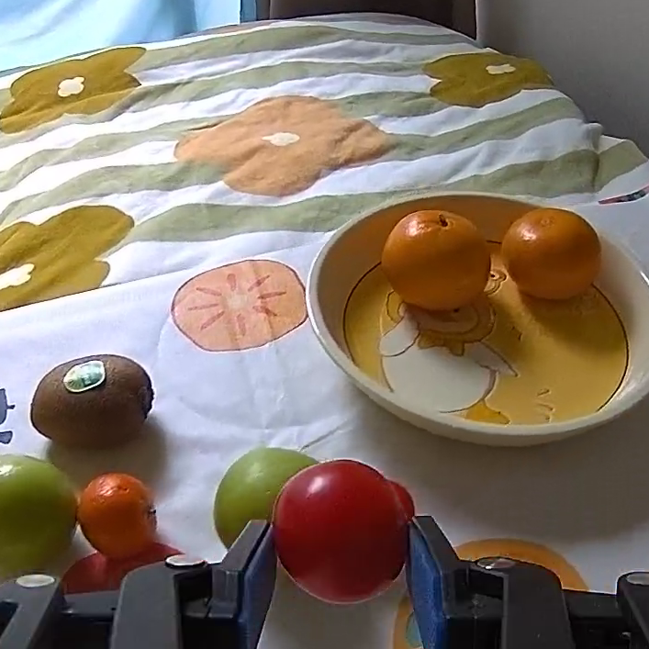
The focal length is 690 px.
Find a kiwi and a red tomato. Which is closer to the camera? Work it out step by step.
Kiwi: pixel (91, 399), depth ≈ 30.9 cm
Red tomato: pixel (341, 529), depth ≈ 13.8 cm
Depths: 13.8 < 30.9
Answer: red tomato
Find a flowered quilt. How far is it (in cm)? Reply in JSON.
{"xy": [170, 131], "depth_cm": 93.7}
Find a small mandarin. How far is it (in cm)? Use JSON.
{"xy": [117, 514], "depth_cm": 27.1}
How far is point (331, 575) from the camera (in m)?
0.139
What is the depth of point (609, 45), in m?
1.061
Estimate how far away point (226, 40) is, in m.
1.136
